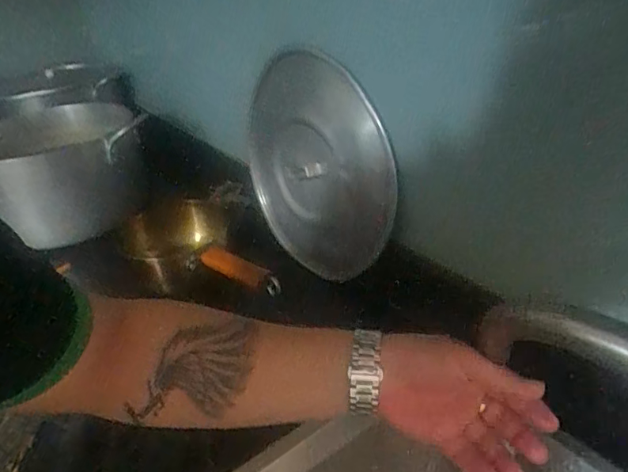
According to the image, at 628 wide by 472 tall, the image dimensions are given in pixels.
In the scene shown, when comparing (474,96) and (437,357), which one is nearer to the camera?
(437,357)

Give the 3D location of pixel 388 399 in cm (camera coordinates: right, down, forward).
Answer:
(5.4, 11.8, 35.4)

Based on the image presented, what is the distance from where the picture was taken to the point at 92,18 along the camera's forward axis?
113.0 cm

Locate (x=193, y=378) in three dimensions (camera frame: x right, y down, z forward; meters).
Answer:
(-0.087, 0.103, 0.354)

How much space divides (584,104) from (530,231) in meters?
0.256

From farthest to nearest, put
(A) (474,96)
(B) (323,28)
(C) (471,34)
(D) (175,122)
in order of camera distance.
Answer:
(D) (175,122) → (B) (323,28) → (A) (474,96) → (C) (471,34)

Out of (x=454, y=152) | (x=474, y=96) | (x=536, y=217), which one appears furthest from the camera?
(x=536, y=217)

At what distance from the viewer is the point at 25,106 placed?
1.085 metres

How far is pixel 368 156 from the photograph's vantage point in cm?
61.3

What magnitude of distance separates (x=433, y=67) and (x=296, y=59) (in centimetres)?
30.2

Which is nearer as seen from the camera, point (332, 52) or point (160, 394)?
point (160, 394)

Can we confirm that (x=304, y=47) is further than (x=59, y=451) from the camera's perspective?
Yes

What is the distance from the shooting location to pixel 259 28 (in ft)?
2.483

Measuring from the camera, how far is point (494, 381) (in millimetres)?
344

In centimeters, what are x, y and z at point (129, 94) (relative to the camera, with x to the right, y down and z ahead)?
(-44.5, -34.0, 118.1)

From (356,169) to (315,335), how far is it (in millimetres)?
324

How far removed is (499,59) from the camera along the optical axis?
1.293ft

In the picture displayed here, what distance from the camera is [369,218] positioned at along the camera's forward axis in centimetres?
68.8

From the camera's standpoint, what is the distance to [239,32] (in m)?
0.826

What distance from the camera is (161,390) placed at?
1.160 feet

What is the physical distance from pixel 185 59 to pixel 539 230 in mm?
747

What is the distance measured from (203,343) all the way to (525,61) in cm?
33.8

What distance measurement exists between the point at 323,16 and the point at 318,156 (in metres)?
0.203
